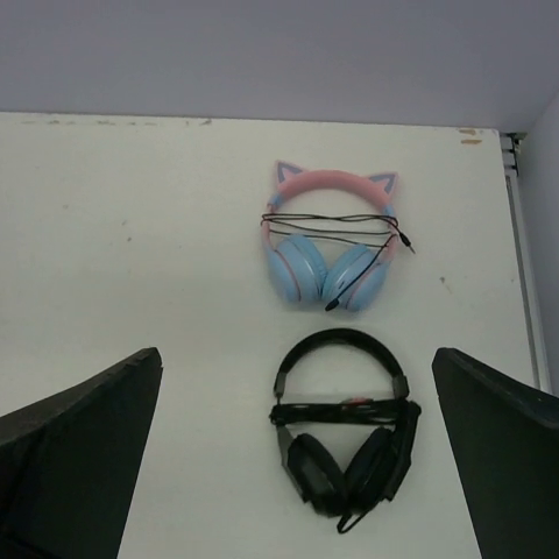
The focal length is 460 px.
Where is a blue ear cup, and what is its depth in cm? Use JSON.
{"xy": [297, 262], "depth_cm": 53.3}
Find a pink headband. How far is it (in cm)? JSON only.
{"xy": [377, 189], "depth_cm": 63.0}
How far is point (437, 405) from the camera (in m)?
0.552
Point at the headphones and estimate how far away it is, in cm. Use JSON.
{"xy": [346, 495], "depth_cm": 45.7}
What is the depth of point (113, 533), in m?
0.111
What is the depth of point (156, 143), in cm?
67.7
